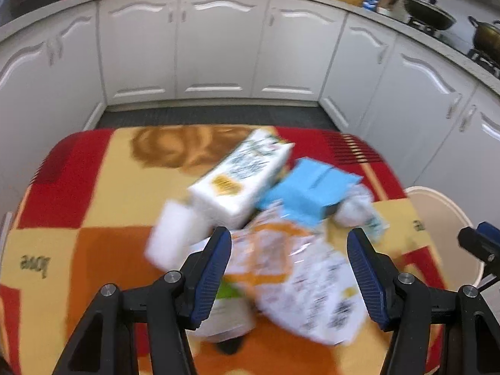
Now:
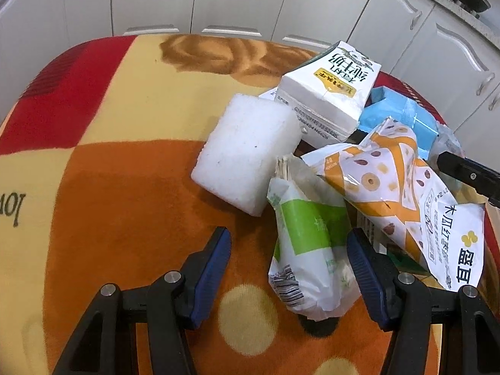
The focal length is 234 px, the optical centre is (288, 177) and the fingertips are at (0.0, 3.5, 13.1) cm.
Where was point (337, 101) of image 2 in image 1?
[224, 203]
